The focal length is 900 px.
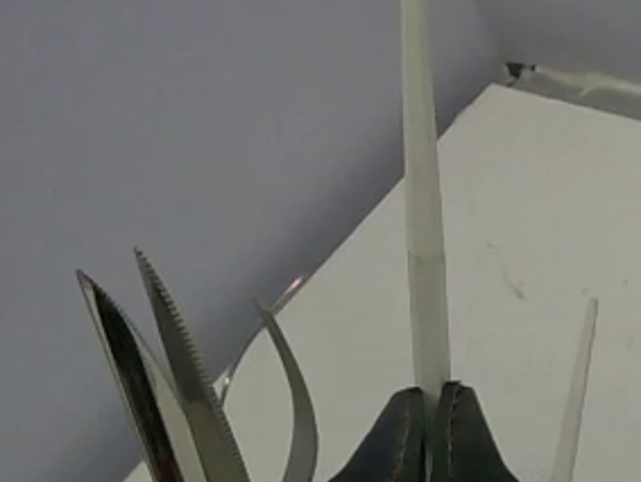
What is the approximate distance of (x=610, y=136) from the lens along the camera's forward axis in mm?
509

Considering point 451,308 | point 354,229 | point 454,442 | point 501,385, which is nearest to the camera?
point 454,442

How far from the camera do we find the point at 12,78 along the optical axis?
44.0 centimetres

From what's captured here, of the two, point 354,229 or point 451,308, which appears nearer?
point 451,308

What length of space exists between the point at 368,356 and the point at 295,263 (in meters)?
0.11

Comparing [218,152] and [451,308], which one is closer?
[451,308]

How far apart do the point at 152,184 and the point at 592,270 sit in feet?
0.77

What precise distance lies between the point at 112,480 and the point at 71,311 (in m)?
0.11

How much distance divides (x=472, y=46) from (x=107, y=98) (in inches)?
10.08

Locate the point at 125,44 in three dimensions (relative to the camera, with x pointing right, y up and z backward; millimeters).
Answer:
(-93, 96, -467)

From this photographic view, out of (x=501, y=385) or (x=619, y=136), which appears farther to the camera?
(x=619, y=136)

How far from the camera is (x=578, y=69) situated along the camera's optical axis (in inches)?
22.72

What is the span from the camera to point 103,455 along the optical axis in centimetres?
52.5

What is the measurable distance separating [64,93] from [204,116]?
3.01 inches

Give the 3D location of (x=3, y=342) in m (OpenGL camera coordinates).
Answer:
(-0.155, -0.052, -0.473)

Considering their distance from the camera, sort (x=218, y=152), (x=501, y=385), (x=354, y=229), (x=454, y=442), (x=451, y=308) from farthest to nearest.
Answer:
(x=354, y=229) > (x=218, y=152) > (x=451, y=308) > (x=501, y=385) > (x=454, y=442)

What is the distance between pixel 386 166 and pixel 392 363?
6.62 inches

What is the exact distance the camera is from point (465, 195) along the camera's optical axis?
0.53 m

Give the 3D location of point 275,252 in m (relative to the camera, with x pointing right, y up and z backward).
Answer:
(-0.026, -0.007, -0.557)

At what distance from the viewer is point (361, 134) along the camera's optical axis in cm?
57.3

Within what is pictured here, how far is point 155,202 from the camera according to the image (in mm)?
501

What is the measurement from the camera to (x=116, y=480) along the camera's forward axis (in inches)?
21.03

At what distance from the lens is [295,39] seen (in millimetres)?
525
